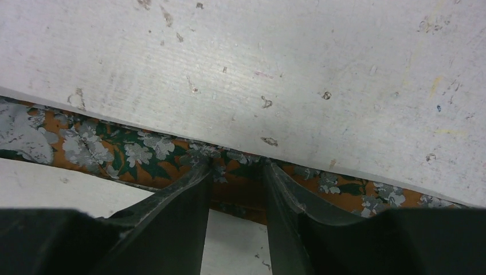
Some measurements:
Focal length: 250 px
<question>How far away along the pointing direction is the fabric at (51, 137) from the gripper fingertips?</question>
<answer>Measured along the approach axis, the fingertips are short of the fabric by 1.7 cm.</answer>
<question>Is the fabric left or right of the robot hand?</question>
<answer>In this image, the fabric sits on the gripper's left.</answer>
